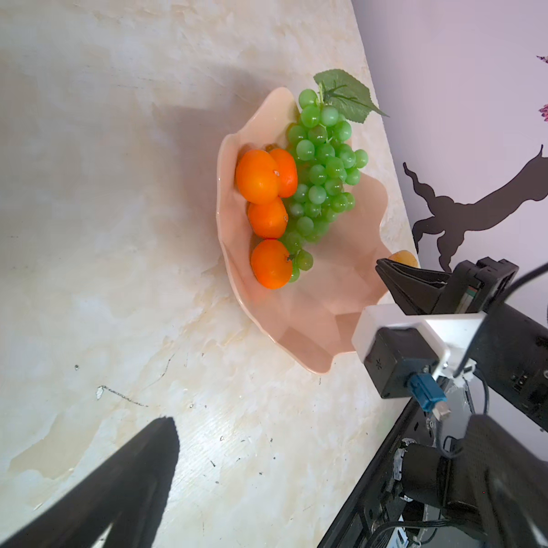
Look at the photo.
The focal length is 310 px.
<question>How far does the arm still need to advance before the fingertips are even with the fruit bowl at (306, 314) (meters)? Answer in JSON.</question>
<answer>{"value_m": 0.201}</answer>
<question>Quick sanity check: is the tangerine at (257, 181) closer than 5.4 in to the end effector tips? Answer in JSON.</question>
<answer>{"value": false}</answer>
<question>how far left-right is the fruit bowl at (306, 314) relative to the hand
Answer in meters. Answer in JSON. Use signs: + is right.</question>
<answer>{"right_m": -0.010}</answer>
